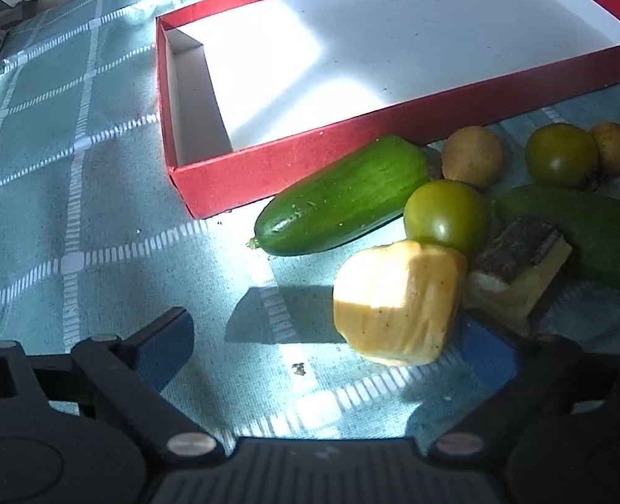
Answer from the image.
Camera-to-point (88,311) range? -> 18.6 centimetres
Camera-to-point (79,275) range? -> 20.1 centimetres
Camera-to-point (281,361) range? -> 16.8 centimetres
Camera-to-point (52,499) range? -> 4.8 centimetres
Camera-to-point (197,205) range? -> 20.6 centimetres
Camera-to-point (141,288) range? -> 19.6 centimetres
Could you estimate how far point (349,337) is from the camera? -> 15.3 centimetres
